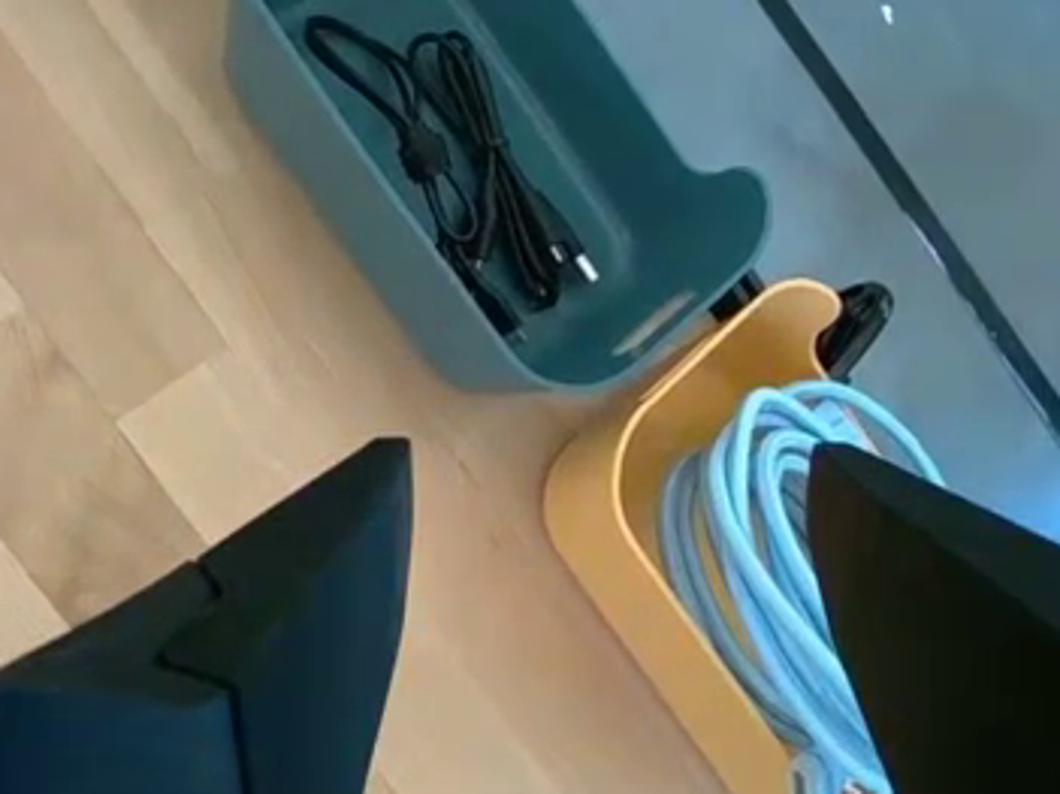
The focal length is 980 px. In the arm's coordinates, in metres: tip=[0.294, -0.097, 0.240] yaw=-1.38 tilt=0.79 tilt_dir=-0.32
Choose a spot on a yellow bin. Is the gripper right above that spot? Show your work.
Yellow bin: pixel (668, 502)
Where the gripper would land: (218, 580)
Gap right in the picture ≈ 0.143 m
Gap up in the picture ≈ 0.028 m
Picture right, in the arm's axes = (cos(yaw), sin(yaw)) = (cos(-1.38), sin(-1.38)) = (0.190, -0.982)
Picture up, in the arm's axes = (-sin(yaw), cos(yaw)) = (0.982, 0.190)
Move = gap right × picture right + gap up × picture up = 0.143 × (0.190, -0.982) + 0.028 × (0.982, 0.190) = (0.055, -0.135) m
Goal = tip + move = (0.294, -0.097) + (0.055, -0.135) = (0.349, -0.232) m
Distance to move = √(0.055² + (-0.135)²) = 0.146 m
Lined up (within 0.02 m)? 0.146 ≥ 0.02, so no
